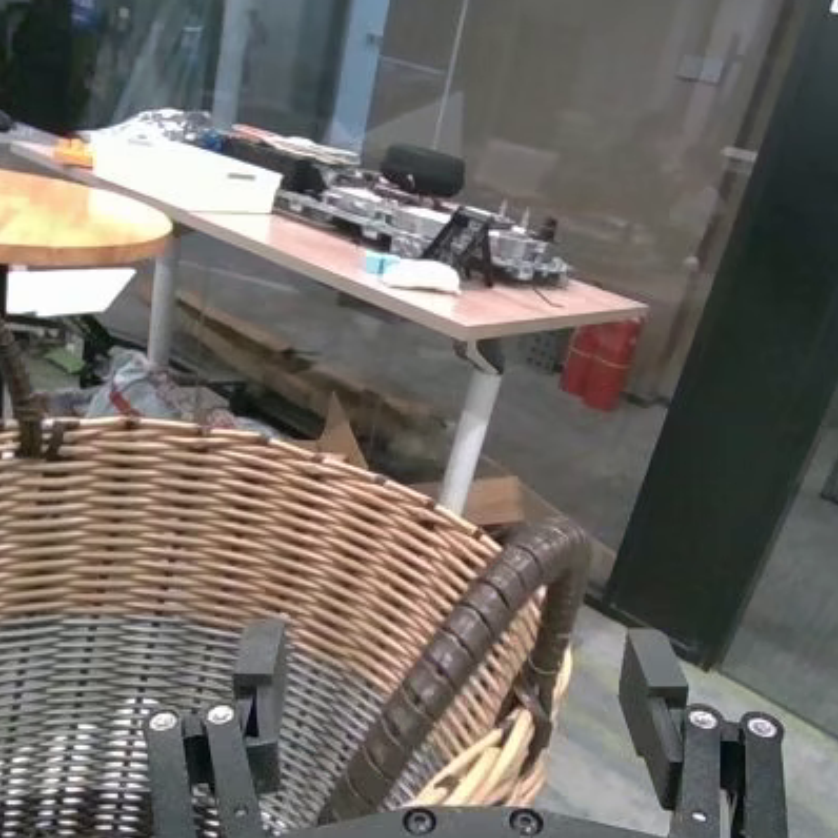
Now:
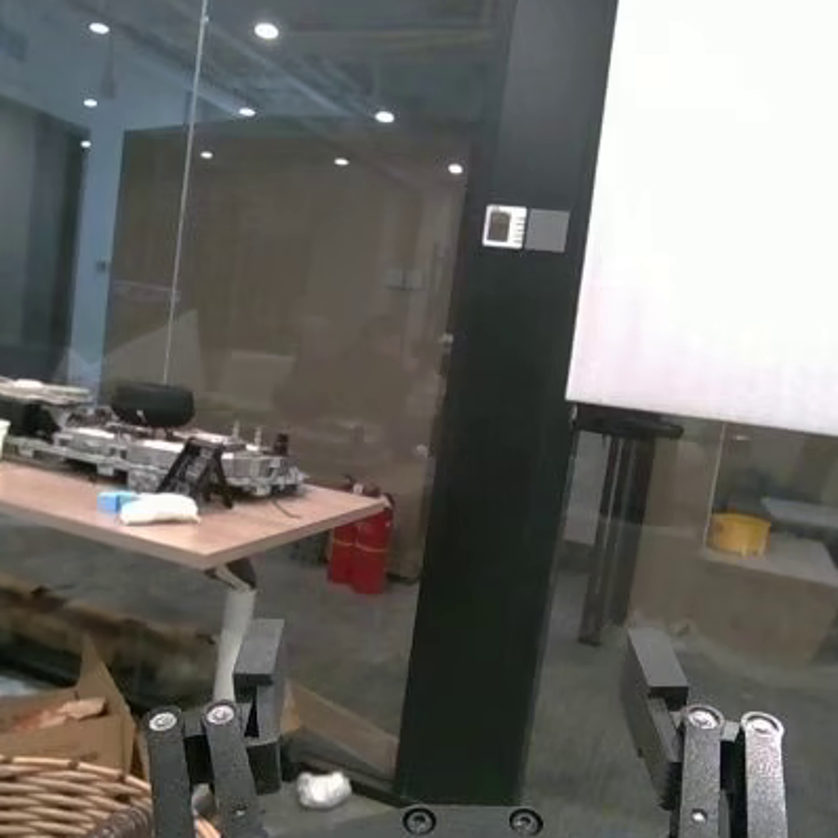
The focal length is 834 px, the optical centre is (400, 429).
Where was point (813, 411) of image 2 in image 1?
out of view
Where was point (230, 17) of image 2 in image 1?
out of view
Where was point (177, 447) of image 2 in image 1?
[444, 218]
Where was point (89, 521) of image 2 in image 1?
[352, 278]
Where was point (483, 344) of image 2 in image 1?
[803, 138]
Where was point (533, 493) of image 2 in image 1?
[827, 320]
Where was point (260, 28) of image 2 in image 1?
out of view
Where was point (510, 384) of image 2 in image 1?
[827, 189]
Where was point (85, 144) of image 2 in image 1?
out of view
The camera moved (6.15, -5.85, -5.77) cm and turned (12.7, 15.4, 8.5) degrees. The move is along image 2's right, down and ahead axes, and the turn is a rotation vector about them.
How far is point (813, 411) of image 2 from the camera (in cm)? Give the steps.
Same point in image 1: out of view, so can't triangulate
Depth ≈ 153.2 cm
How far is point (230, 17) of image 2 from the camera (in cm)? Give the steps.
Same point in image 1: out of view, so can't triangulate
Depth ≈ 226.3 cm
